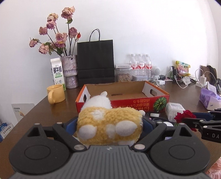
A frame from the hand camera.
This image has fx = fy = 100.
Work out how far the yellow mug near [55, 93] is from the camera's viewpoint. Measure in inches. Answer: 18.5
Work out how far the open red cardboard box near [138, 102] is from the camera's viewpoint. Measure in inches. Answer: 12.9
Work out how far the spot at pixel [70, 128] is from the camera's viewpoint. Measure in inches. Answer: 4.3
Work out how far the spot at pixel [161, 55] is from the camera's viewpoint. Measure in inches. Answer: 31.8
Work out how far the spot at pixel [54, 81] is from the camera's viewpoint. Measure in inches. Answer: 24.6
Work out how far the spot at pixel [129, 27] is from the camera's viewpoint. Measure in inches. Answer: 28.2
